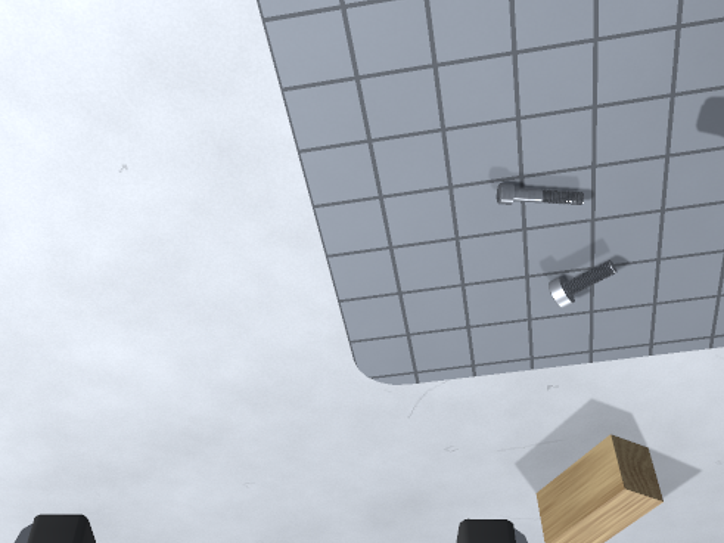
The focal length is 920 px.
**Depth check: which is nearer the camera, the block near (599, 496) or the bolt near (578, 284)?**
the bolt

**Which one's further back, the point at (16, 509) or the point at (581, 276)?**
the point at (16, 509)

**From this vantage point, how far off is the point at (55, 407)?**
34.0 cm

**What's the depth of the point at (146, 132) in this frame?**
25.4 cm

**Identify the one closer to the camera: the point at (546, 413) or the point at (205, 21).**
the point at (205, 21)

**How far away from the viewer does the point at (90, 247) sit?**
28.4 cm

